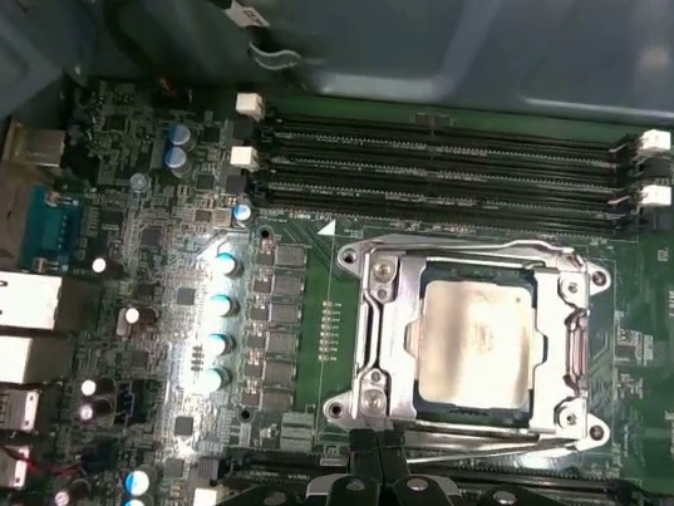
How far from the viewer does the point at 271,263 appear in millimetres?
185

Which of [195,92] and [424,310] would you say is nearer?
[424,310]

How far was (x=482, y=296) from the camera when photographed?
6.95 inches

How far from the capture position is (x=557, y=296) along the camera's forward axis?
0.583 ft

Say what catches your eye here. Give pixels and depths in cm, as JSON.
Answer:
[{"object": "cpu cover", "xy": [387, 330], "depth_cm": 17.7}, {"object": "silvery cpu", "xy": [477, 338], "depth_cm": 17.4}]

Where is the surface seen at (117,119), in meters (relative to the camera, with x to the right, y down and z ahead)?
(-0.085, -0.052, 0.195)

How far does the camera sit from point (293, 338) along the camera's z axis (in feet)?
0.583

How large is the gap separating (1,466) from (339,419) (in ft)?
0.364

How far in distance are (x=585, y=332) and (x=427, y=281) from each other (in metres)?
0.060

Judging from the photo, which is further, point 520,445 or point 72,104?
point 72,104

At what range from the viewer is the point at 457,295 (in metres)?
0.177

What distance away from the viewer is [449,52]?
0.546ft

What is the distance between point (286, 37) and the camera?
0.554ft

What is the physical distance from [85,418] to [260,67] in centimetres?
13.7

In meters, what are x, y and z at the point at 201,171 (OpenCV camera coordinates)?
(-0.052, -0.031, 0.192)

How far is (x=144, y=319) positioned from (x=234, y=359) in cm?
3.4

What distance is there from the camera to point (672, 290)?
0.607ft

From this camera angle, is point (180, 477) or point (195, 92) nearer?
point (180, 477)
